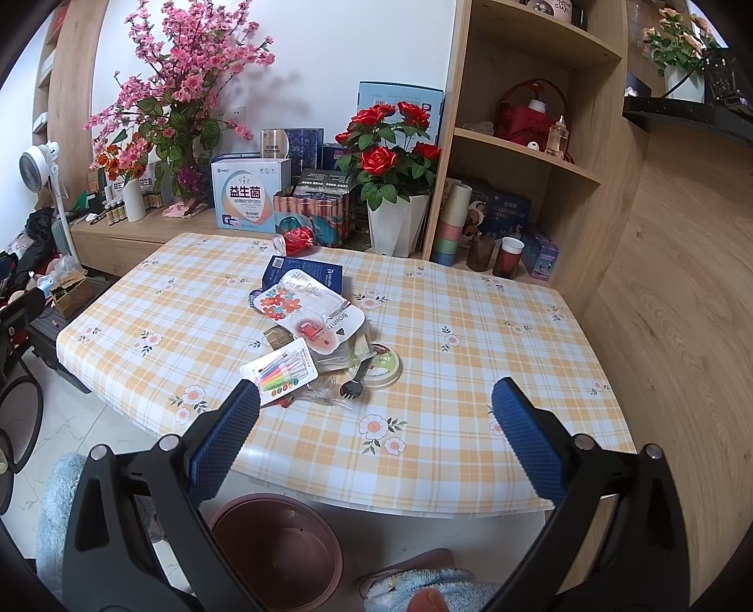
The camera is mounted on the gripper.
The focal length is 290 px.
(1) How many inches is the flowered blister pack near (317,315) from the camera along each axis? The axes are x right, y down, z forward; give signed x, y, z.
Solution: (-3.6, 0.8, 17.2)
(2) Roughly where is the round lid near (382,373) relative to the camera, in inches? Use x right, y down, z forward for the axes and give x, y, z.
Solution: (0.3, 4.1, 16.4)
